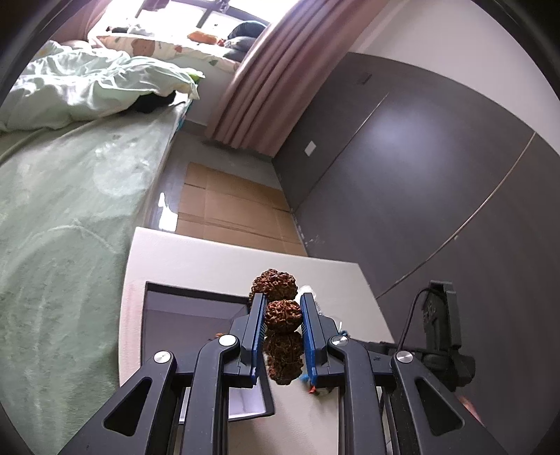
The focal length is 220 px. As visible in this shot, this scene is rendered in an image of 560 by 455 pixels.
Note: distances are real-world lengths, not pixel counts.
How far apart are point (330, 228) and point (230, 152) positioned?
0.95 metres

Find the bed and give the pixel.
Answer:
(70,210)

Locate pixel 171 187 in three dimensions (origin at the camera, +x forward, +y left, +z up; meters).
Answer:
(0.915, 0.527, 0.267)

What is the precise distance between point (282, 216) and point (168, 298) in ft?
3.63

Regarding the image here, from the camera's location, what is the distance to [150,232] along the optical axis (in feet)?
0.77

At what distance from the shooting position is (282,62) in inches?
39.23

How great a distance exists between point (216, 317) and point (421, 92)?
109.8 cm

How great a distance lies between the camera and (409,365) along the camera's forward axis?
0.06 metres

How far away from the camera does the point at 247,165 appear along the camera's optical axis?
4.724 ft

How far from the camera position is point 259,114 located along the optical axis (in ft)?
4.22

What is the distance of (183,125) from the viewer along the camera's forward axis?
1.27m

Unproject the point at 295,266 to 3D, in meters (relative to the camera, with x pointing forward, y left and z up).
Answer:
(0.344, -0.022, -0.038)

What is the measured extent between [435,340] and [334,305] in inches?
7.13

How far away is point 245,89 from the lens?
3.625 feet

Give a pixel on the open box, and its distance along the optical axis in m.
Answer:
(196, 315), 0.177 m

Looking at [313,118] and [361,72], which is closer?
[361,72]

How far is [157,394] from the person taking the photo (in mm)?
46

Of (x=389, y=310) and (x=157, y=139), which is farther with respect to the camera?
(x=389, y=310)

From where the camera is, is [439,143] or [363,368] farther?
[439,143]
